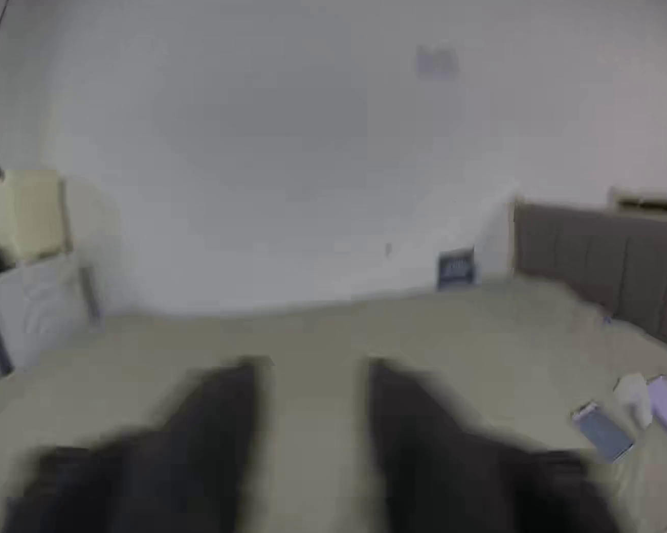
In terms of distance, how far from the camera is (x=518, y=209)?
1.115 m

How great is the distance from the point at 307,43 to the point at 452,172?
873mm

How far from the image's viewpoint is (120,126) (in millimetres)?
1104

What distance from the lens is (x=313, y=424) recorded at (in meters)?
0.552

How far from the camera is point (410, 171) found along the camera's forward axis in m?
1.159

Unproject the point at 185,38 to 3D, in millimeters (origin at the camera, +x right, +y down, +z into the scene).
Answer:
(-724, -1109, 1001)

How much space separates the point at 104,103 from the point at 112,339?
1.239m

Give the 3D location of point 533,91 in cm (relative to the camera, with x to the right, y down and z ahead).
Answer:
(102.3, -83.9, 105.1)

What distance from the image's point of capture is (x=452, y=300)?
1057mm

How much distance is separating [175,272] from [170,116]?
75.4cm

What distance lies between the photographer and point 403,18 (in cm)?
98.5

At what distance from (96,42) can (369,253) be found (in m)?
2.020

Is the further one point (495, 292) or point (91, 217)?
point (91, 217)

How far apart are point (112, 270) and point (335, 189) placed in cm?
124.9

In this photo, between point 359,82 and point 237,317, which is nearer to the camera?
point 359,82

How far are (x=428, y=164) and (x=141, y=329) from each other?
1.497 meters

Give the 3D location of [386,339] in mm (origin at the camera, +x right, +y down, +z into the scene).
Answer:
(166, 227, 881)

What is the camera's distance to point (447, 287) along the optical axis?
4.100 ft

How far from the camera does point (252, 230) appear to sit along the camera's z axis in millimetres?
1215

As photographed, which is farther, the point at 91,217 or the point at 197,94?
the point at 91,217

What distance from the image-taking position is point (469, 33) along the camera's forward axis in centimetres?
99.3
